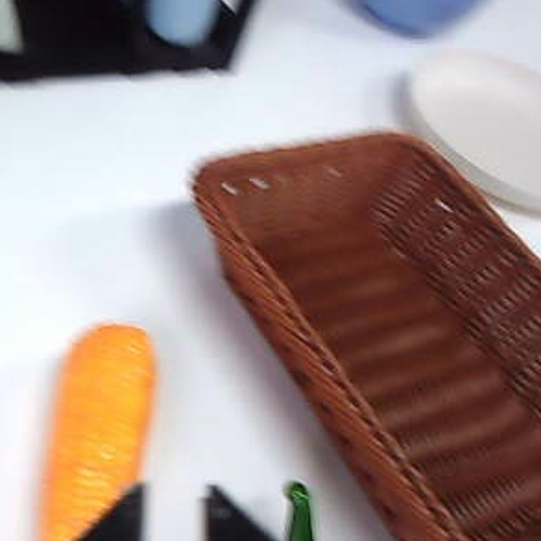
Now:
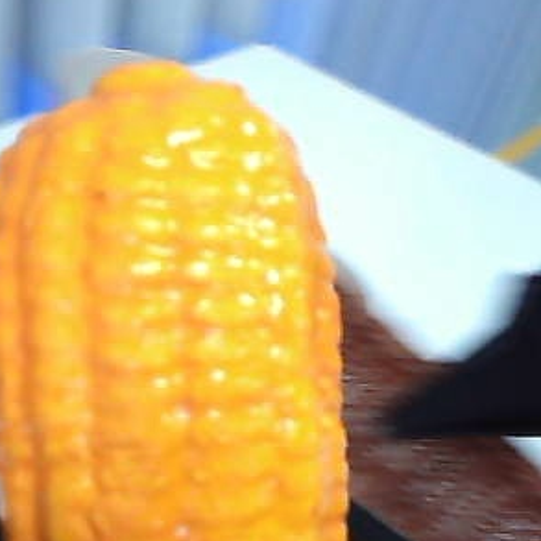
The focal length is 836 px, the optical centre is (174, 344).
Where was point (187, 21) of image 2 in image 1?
out of view
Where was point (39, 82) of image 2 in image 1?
out of view
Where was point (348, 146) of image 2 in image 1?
out of view
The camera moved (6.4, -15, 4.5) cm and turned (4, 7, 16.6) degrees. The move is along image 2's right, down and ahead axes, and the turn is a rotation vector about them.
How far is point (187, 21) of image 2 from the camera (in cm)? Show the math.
Same point in image 1: out of view, so can't triangulate
Estimated depth ~ 94.4 cm
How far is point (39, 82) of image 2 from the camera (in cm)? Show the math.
Same point in image 1: out of view, so can't triangulate
Estimated depth ~ 89.3 cm
